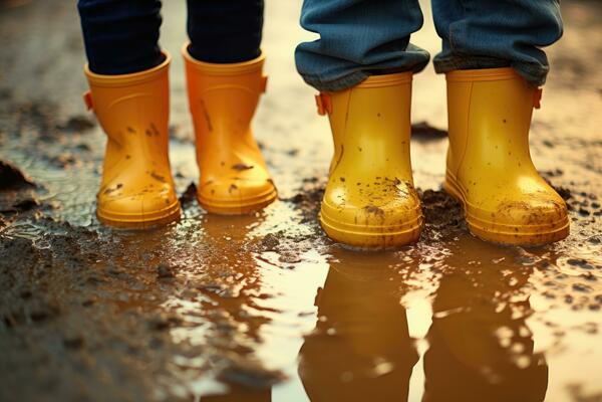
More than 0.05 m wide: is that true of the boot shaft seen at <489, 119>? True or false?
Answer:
True
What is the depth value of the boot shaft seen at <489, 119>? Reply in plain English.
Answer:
That's 1.32 m.
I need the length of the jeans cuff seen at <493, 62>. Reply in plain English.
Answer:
I'd guess 0.13 m.
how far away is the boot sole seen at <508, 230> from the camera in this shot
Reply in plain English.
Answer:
The camera is 1.28 m from the boot sole seen at <508, 230>.
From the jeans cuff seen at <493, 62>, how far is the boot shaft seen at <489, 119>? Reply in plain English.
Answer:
Looks like 0.06 m.
